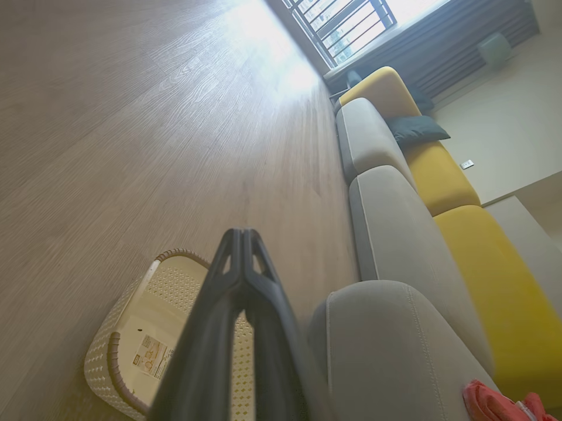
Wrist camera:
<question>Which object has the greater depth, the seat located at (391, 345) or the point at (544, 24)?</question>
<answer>Comparing the point at (544, 24) and the seat located at (391, 345), the more distant object is the point at (544, 24).</answer>
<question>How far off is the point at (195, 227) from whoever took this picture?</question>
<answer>Seen from the camera, the point at (195, 227) lies at a depth of 0.72 meters.</answer>
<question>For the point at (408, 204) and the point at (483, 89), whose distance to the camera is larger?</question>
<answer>Of the pair the point at (408, 204) and the point at (483, 89), the one farther out is the point at (483, 89).</answer>
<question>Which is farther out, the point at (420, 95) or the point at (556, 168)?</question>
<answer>Of the point at (420, 95) and the point at (556, 168), the more distant from the viewpoint is the point at (420, 95).</answer>
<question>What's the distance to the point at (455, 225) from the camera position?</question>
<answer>Along the camera's viewing axis, the point at (455, 225) is 1.96 meters out.</answer>
